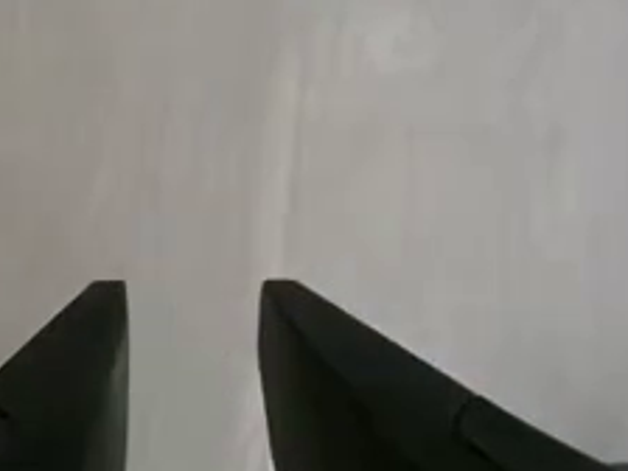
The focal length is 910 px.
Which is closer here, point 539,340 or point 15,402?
point 15,402

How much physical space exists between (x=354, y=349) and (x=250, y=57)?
179 millimetres

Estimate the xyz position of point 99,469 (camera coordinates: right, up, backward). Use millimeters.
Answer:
(-17, -19, -72)

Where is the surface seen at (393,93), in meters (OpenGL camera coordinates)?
(0.020, 0.038, -0.249)

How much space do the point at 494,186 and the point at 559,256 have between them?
0.02m

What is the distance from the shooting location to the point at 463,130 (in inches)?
9.63

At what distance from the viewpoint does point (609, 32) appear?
0.810 feet

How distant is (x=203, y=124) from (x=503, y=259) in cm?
8.6

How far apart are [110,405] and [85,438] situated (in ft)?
0.04

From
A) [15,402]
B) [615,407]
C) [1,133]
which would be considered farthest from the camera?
[1,133]

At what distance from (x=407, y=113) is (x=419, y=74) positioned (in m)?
0.01

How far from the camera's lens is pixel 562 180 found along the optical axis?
0.783 feet

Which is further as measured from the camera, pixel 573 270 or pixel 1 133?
pixel 1 133

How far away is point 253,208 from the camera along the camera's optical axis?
0.805ft

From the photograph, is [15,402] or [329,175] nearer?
[15,402]

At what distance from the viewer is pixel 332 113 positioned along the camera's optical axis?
250mm

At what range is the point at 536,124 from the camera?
9.57 inches

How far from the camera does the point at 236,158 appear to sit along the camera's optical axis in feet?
0.82

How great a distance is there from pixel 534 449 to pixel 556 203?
0.17 m

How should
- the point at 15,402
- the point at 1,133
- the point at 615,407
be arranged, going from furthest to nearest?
the point at 1,133, the point at 615,407, the point at 15,402

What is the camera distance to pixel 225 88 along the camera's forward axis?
255mm

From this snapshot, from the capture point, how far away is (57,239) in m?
0.25

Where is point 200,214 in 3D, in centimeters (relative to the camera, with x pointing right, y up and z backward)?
(-3.1, 0.6, -24.7)
